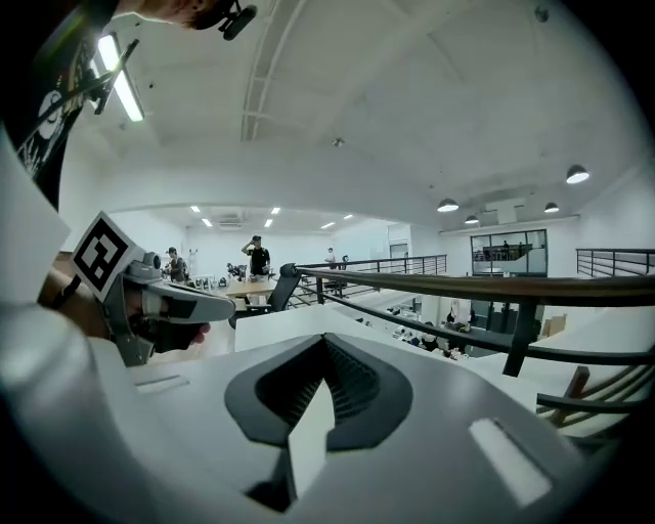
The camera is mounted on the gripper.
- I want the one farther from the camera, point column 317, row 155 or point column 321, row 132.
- point column 317, row 155
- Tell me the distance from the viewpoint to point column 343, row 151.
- 10.0 ft
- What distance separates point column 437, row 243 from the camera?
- 19.4 ft
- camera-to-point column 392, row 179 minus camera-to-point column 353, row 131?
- 4.5 ft
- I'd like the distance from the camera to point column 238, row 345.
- 1.9 ft
